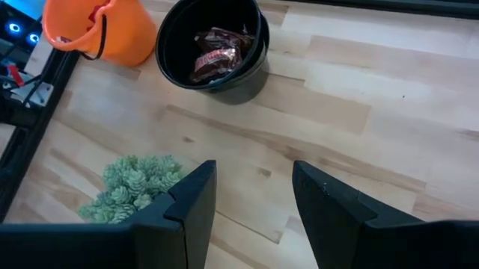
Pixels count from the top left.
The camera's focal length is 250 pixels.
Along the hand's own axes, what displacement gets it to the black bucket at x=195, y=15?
72 mm left; 92 mm up; 290 mm forward
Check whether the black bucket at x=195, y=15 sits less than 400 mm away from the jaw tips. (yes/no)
yes
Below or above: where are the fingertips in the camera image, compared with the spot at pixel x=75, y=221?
above
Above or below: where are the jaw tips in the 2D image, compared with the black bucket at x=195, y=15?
below
